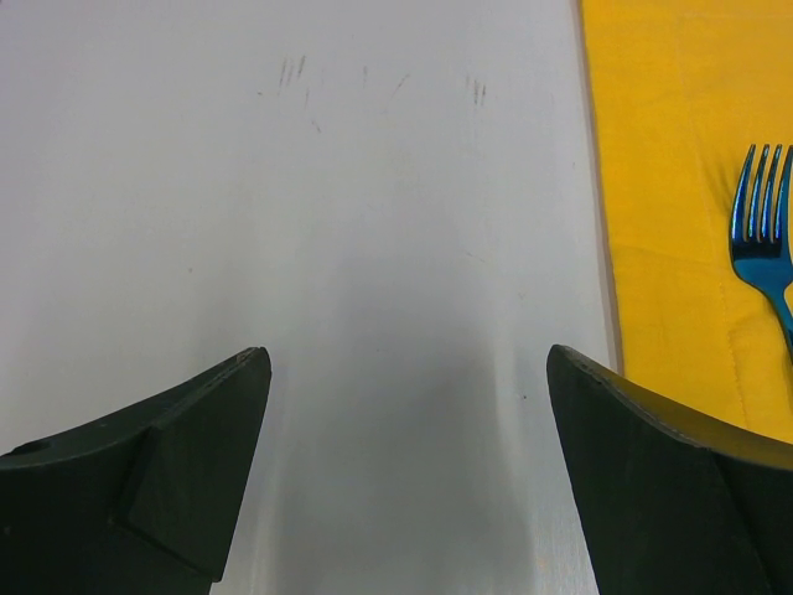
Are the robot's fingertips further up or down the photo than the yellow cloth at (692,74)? Down
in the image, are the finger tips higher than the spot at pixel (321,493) Yes
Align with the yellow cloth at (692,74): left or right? Right
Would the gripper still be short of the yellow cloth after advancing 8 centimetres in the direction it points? Yes
